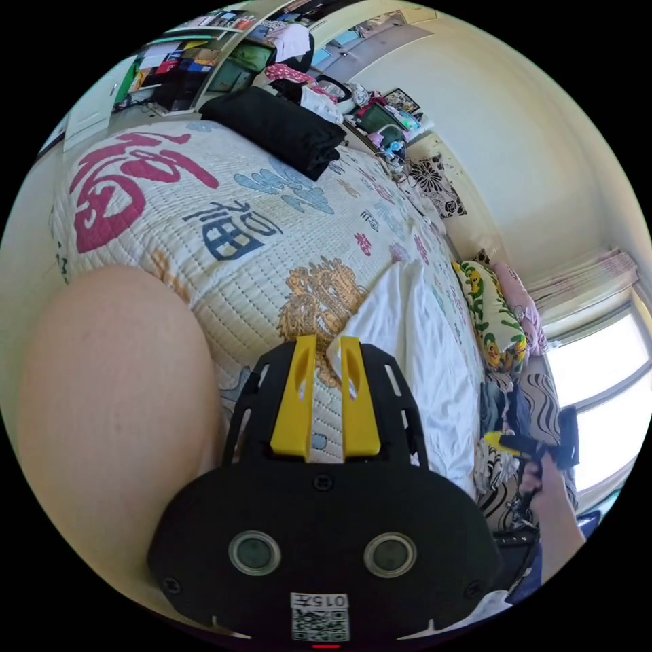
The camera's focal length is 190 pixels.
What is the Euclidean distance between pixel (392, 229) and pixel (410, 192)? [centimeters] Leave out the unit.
118.2

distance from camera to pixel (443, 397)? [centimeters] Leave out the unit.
39.9

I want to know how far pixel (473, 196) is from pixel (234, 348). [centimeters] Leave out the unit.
257.9

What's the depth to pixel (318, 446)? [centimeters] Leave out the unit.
20.8

